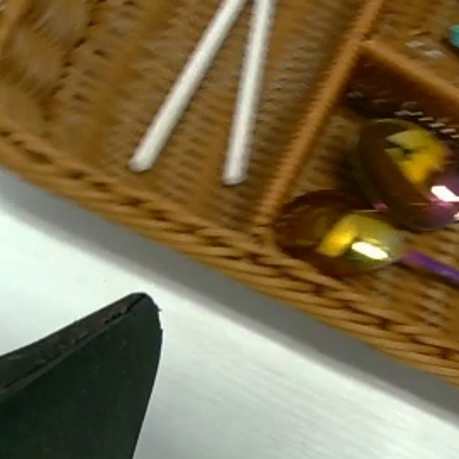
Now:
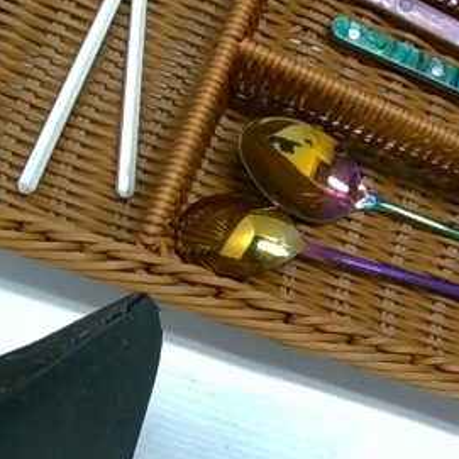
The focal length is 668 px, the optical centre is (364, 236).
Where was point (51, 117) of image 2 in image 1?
[169, 98]
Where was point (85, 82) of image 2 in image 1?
[206, 67]
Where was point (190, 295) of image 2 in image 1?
[291, 290]
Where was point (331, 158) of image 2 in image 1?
[441, 166]
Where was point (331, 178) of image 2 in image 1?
[437, 187]
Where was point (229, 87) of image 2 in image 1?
[346, 85]
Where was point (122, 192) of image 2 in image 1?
[231, 179]
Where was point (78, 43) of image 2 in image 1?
[203, 27]
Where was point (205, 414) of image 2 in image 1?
[286, 408]
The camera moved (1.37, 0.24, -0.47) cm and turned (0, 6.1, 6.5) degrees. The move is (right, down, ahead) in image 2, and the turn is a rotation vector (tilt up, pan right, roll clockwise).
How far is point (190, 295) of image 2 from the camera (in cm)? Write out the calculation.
In image 1: (291, 290)
Lens distortion: small
Without the rotation = (291, 290) rotated by (0, -6.1, -6.5) degrees = (225, 303)
Shift in x = 225 - 190 = 35 px
Pixels from centre = 225 - 364 = -139 px
Depth = (focal length · move right - pixels from centre · move ahead) / shift = (668 · 1.37 - (-139) · (-0.47)) / 35 = (915.16 - 65.33) / 35 = 849.83 / 35 = 24.3 cm
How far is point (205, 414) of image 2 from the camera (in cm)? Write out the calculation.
In image 1: (286, 408)
Lens distortion: small
Without the rotation = (286, 408) rotated by (0, -6.1, -6.5) degrees = (233, 423)
Shift in x = 233 - 205 = 28 px
Pixels from centre = 233 - 364 = -131 px
Depth = (focal length · move right - pixels from centre · move ahead) / shift = (668 · 1.37 - (-131) · (-0.47)) / 28 = (915.16 - 61.57) / 28 = 853.59 / 28 = 30.5 cm
